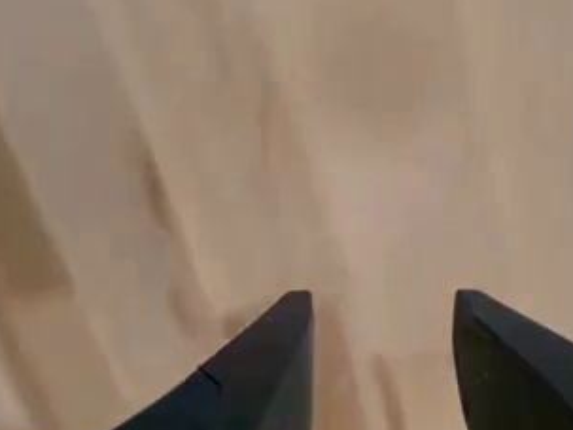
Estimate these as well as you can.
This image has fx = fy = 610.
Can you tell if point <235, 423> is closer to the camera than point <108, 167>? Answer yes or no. yes
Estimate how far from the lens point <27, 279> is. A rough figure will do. about 0.21 m
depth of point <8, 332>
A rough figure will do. about 0.22 m
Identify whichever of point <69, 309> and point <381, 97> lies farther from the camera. point <69, 309>
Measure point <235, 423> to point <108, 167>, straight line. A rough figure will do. about 0.14 m
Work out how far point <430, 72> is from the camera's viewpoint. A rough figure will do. about 0.15 m
